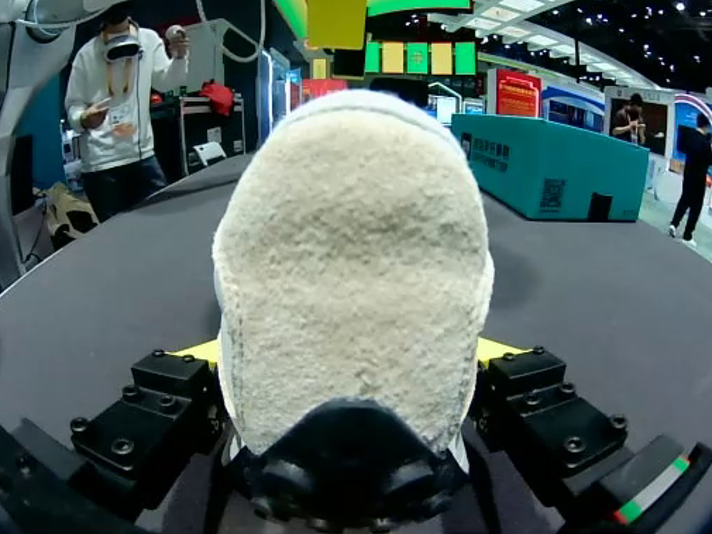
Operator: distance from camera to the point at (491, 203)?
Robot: roughly 42.7 centimeters
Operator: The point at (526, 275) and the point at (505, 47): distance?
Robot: roughly 764.2 centimeters
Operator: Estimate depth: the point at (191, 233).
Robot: roughly 30.2 centimeters
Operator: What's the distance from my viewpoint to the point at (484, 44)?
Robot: roughly 498.5 centimeters
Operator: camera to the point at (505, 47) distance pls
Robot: roughly 490.8 centimeters
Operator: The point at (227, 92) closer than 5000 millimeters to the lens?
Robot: yes
